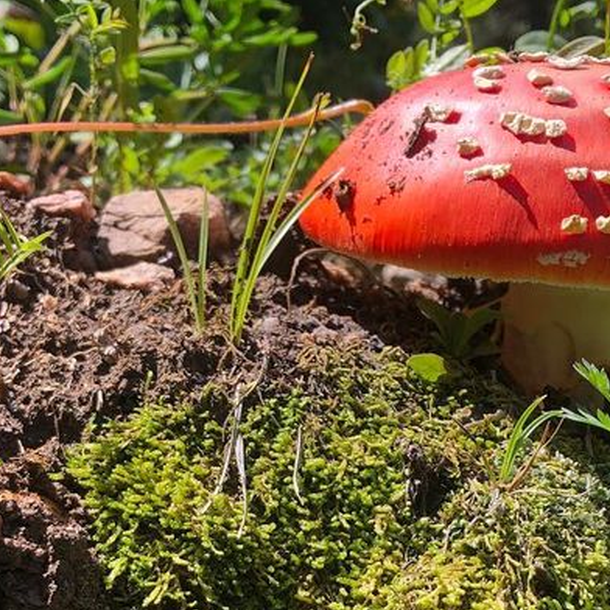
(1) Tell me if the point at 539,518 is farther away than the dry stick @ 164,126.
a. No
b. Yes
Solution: a
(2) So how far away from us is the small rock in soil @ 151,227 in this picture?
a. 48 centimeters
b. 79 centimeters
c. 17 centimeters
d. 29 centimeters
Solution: a
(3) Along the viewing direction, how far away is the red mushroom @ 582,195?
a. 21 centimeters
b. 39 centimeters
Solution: b
